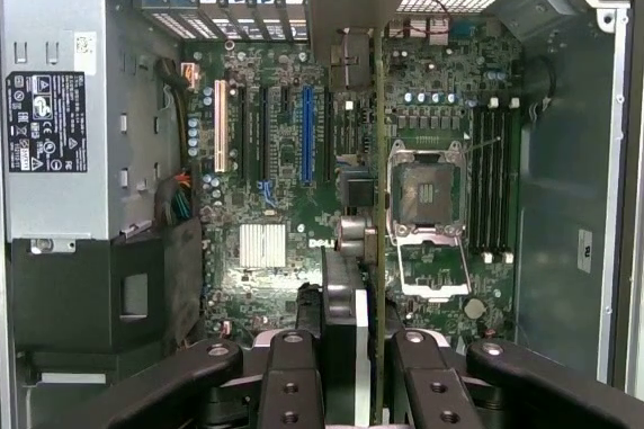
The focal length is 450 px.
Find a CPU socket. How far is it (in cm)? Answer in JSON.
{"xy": [425, 219], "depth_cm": 43.0}
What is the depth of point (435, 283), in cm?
43.6
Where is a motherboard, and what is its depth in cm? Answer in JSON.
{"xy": [257, 185], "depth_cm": 42.2}
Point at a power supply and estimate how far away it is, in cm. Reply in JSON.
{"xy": [54, 139], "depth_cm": 27.9}
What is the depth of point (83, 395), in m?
0.30
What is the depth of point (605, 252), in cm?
28.6
